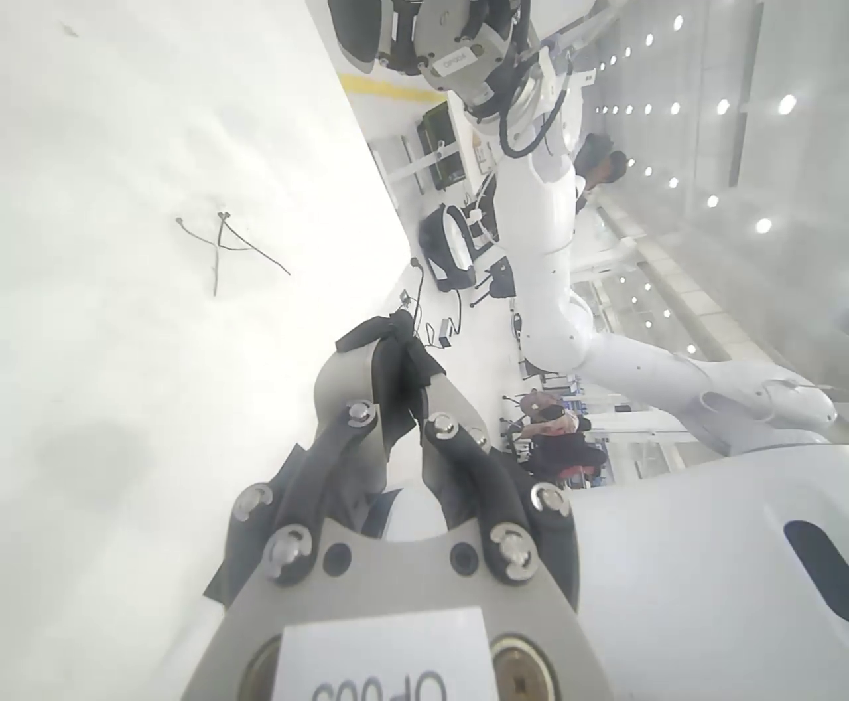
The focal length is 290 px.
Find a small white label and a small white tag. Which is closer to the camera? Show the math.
Small white label: at (458, 59), depth ~ 24.2 cm
Small white tag: at (432, 656), depth ~ 4.7 cm
Comparison: 4.7 < 24.2
Answer: small white tag
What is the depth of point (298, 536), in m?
0.063
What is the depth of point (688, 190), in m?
4.732
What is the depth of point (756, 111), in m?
3.675
